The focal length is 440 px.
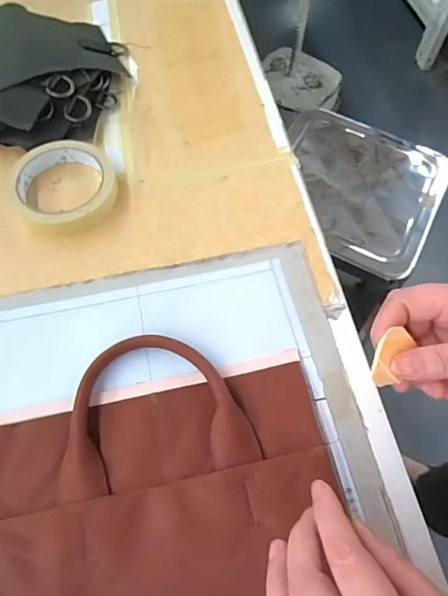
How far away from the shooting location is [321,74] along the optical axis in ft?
4.237

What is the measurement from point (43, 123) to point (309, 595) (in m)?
0.444

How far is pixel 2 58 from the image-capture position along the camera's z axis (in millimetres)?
442

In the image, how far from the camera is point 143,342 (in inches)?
13.50

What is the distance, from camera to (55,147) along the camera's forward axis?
0.425 metres

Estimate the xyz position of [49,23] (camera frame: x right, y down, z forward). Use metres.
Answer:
(-0.198, -0.314, 0.500)

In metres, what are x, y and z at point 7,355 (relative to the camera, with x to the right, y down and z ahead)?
(-0.173, 0.046, 0.350)

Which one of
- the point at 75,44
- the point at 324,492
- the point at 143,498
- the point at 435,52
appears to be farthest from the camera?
the point at 435,52

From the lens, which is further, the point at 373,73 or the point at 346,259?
the point at 373,73

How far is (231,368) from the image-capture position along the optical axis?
1.129 feet

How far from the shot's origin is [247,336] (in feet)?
1.172

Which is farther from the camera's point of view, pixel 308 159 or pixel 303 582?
pixel 308 159

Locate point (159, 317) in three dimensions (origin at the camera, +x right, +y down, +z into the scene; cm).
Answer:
(-5.3, 1.6, 36.4)

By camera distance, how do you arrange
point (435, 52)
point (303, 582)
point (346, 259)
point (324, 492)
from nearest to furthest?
point (303, 582) < point (324, 492) < point (346, 259) < point (435, 52)

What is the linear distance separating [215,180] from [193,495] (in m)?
0.285

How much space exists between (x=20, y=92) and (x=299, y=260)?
0.318 m

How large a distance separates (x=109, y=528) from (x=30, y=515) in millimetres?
54

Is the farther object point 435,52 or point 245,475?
point 435,52

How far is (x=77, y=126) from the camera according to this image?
445 mm

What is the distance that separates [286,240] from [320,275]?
4.6 cm

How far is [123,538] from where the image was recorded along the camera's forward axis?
0.283 metres

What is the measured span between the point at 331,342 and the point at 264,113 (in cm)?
26.8

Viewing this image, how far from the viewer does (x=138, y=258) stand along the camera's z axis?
39.0cm
